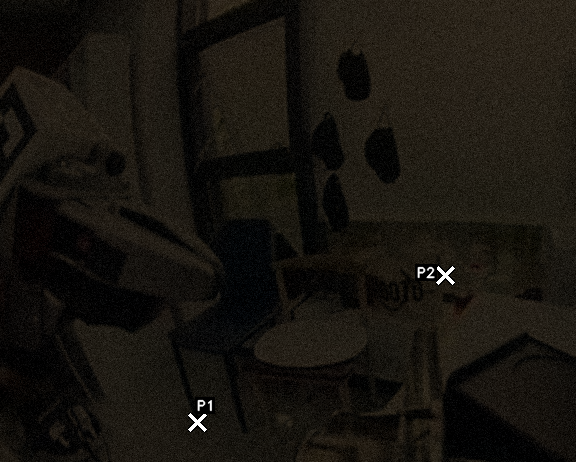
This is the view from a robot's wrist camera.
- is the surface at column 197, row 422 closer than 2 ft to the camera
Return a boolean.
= False
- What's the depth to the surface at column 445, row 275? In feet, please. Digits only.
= 4.2
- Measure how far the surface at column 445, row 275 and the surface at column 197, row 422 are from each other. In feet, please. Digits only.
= 4.4
